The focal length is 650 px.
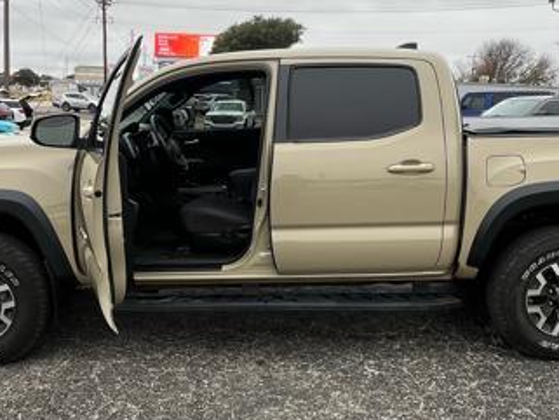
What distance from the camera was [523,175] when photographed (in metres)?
3.56

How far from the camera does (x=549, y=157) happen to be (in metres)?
3.56

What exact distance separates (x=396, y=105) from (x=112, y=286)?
187 cm

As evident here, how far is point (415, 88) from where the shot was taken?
3.64 meters

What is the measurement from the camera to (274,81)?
3664 mm

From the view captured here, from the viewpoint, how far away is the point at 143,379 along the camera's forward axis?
3625mm

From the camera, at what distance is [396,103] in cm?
363

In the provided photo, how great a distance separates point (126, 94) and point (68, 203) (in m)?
0.70

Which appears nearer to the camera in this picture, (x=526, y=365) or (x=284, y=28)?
(x=526, y=365)

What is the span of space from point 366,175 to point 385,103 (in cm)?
43

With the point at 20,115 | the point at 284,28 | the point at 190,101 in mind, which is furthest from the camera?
the point at 284,28

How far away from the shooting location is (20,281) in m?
3.65

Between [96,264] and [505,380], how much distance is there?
2.31 metres

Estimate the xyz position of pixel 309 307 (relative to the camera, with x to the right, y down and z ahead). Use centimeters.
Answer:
(17, 55, 366)

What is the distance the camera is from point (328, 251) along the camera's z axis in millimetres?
3639

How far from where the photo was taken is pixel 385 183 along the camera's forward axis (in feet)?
11.6

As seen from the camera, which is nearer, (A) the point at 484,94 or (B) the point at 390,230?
(B) the point at 390,230

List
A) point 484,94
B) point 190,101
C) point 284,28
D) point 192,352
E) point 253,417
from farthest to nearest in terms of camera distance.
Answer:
point 284,28 → point 484,94 → point 190,101 → point 192,352 → point 253,417

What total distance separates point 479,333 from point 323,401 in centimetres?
141

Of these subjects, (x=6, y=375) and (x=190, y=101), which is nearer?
(x=6, y=375)

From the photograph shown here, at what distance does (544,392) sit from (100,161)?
2.66 meters

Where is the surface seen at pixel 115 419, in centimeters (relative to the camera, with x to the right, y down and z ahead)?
(-80, 103, 321)

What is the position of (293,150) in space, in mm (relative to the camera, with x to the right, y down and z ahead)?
(78, -324, 3565)
